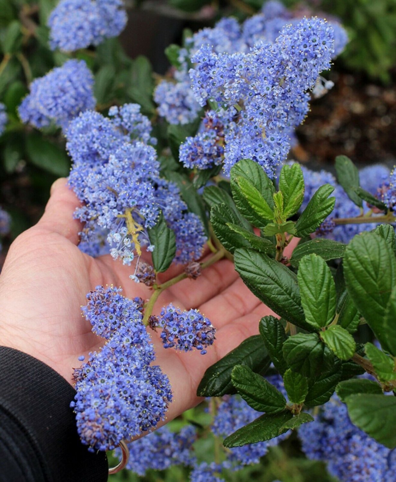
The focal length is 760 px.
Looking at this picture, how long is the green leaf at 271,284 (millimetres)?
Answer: 48mm
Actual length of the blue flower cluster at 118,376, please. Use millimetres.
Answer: 67mm
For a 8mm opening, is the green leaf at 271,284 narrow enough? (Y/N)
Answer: N
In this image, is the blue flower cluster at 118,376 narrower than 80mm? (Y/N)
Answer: Y
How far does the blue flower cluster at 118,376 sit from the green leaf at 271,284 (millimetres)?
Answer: 76mm
